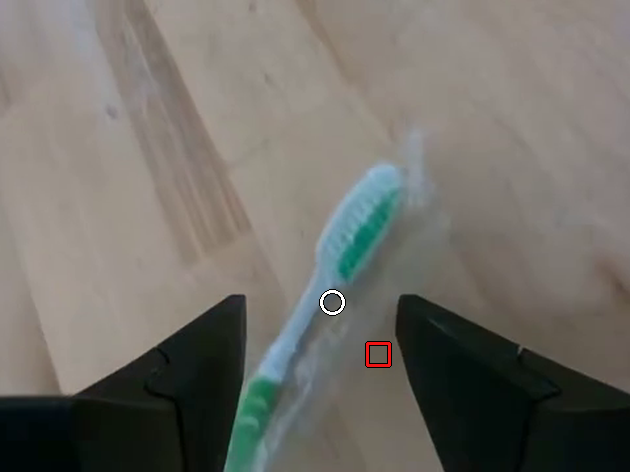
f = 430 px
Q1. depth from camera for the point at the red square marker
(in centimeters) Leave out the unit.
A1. 11.0

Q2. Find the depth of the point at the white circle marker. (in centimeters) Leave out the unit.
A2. 11.3

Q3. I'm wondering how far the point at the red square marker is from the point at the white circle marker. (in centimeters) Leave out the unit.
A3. 1.8

